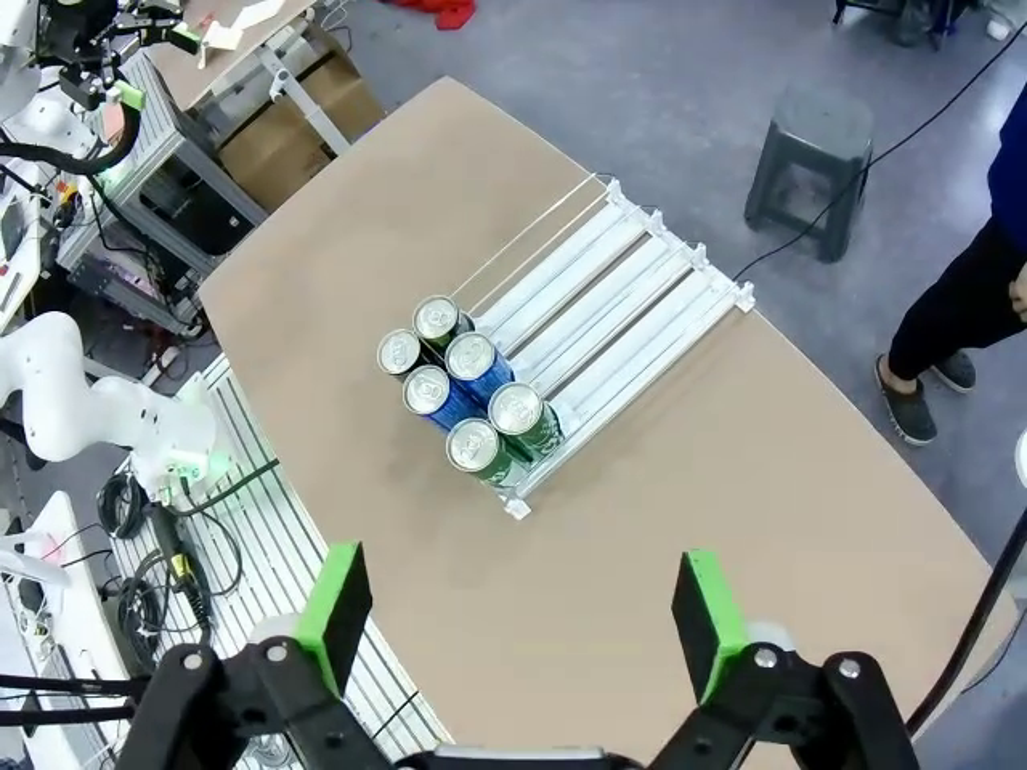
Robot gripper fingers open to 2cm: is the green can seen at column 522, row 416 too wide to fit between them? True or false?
true
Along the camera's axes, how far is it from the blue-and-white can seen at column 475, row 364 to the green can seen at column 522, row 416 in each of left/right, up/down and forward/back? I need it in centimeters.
right by 4.5cm; down by 4.9cm; back by 2.8cm
